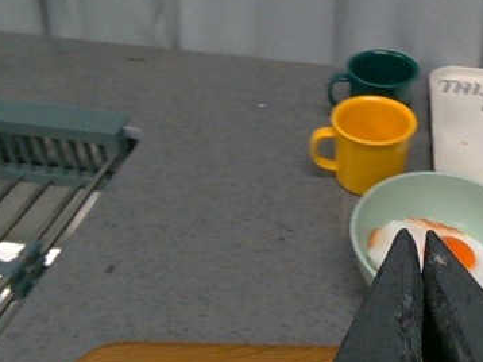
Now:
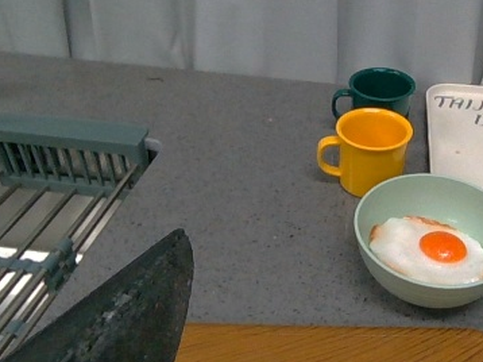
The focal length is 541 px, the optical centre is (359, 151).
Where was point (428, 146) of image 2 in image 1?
[432, 136]
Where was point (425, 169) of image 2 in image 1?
[429, 163]
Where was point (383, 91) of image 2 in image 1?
[384, 76]
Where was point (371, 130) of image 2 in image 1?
[371, 121]
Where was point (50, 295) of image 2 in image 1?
[16, 302]
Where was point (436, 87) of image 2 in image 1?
[441, 70]
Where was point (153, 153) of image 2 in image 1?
[133, 142]
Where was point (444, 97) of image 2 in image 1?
[449, 81]
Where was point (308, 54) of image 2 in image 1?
[303, 34]
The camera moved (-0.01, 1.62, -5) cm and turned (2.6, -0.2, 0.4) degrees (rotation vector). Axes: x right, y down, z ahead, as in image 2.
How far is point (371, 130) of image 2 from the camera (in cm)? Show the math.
Match in image 1: (371, 121)
Lens distortion: small
Without the rotation = (371, 121) rotated by (-2.6, 0.2, -0.4) degrees = (373, 145)
Parallax in y = 145 - 130 = 15 px
Pixels from centre = 145 - 151 = -6 px
Depth = (focal length · move down - pixels from centre · move ahead) / parallax = (541 · 1.62 - (-6) · (-5)) / 15 = (876.42 - 30) / 15 = 846.42 / 15 = 56.4 cm
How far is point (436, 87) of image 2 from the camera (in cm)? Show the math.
Match in image 1: (441, 70)
Lens distortion: small
Without the rotation = (441, 70) rotated by (-2.6, 0.2, -0.4) degrees = (442, 94)
Parallax in y = 94 - 87 = 7 px, too small to triangulate
Estimated depth ≈ 74.2 cm
